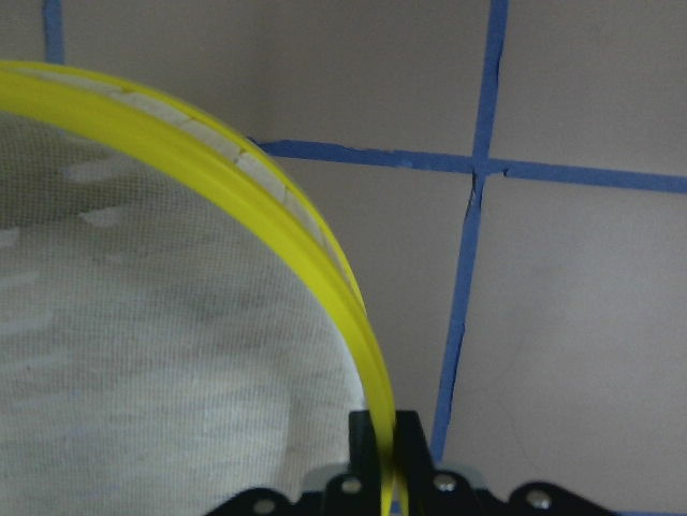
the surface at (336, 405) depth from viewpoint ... 17.2 cm
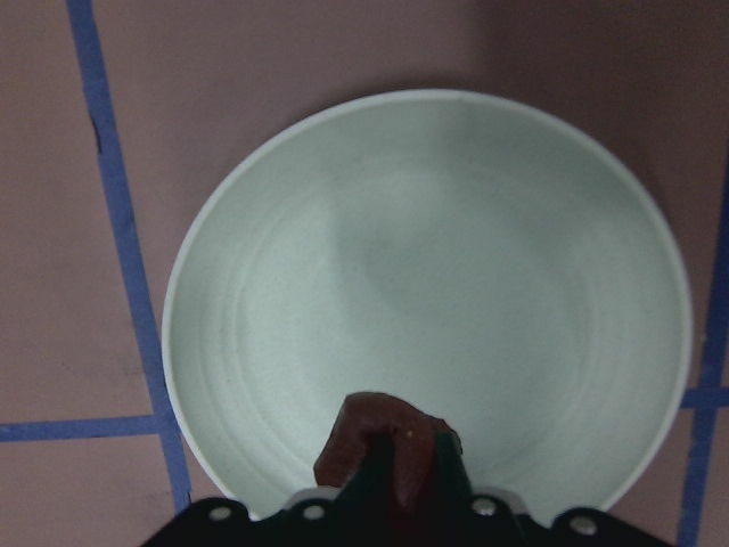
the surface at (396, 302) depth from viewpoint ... 21.8 cm
